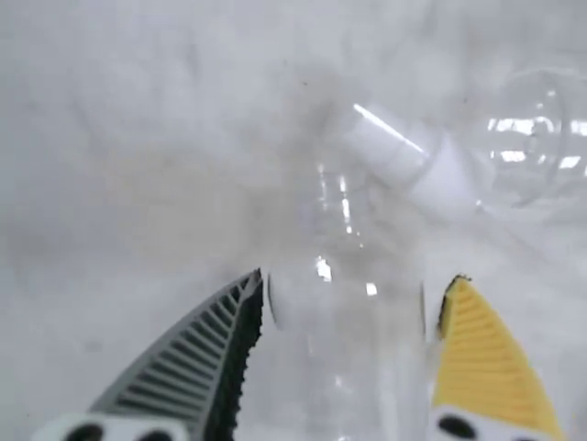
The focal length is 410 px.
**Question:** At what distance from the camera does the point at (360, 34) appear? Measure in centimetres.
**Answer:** It's roughly 12 centimetres from the lens.

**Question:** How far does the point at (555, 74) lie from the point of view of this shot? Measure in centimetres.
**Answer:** Depth: 12 centimetres.

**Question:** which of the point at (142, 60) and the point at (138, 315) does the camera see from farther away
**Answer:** It's the point at (138, 315).

